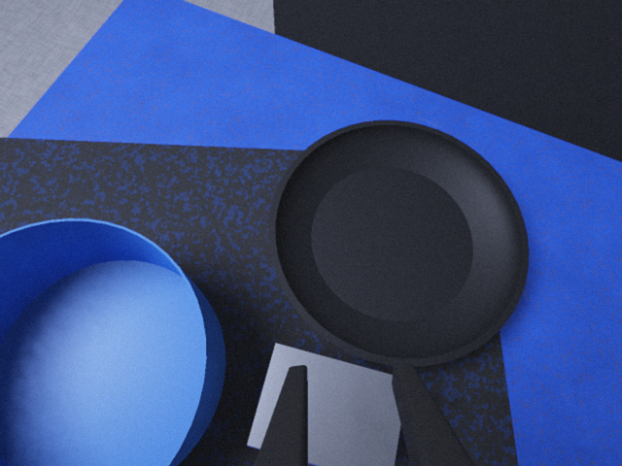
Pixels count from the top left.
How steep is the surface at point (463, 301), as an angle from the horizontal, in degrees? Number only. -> 25
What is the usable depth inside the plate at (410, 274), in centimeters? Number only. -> 1.8
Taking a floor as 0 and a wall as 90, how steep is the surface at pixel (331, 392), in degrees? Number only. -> 0
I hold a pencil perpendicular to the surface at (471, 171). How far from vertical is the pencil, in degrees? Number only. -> 42
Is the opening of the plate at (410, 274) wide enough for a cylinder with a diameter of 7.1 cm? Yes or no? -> yes
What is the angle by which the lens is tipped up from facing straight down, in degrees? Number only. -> 20
